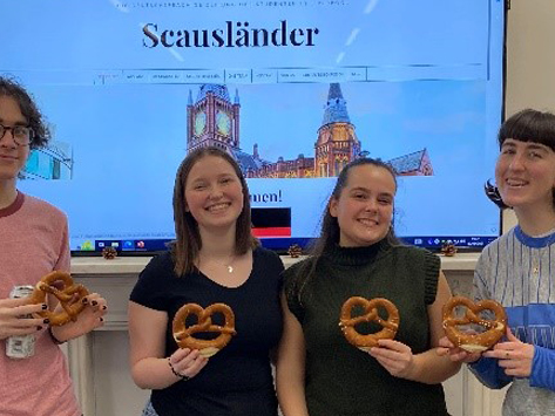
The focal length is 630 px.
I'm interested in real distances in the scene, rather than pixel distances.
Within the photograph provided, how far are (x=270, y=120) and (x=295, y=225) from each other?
18.8 inches

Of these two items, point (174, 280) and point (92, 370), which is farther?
point (92, 370)

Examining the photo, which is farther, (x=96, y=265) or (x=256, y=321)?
(x=96, y=265)

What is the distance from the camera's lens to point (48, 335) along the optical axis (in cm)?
177

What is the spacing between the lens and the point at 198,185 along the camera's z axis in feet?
6.07

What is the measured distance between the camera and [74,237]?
2.78 m

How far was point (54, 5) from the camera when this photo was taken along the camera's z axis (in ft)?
8.83

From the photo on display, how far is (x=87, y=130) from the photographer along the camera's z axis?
274 centimetres

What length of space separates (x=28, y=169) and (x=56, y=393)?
1321 millimetres

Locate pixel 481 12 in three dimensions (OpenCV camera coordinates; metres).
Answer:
(0.87, -0.84, 2.71)

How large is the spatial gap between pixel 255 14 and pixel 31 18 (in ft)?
3.18

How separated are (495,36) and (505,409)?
1.61 meters

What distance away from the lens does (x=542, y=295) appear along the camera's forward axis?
1684 millimetres

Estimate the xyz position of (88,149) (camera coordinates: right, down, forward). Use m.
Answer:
(-0.83, -0.26, 2.75)

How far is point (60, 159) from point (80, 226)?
1.01 feet

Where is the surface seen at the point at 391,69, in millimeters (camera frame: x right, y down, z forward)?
(494, -601, 2739)

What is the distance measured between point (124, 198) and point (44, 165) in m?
0.38

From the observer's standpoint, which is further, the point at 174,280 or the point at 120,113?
the point at 120,113

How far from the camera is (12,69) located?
272 cm

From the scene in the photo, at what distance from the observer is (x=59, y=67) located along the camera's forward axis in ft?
8.91

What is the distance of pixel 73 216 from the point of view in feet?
9.09
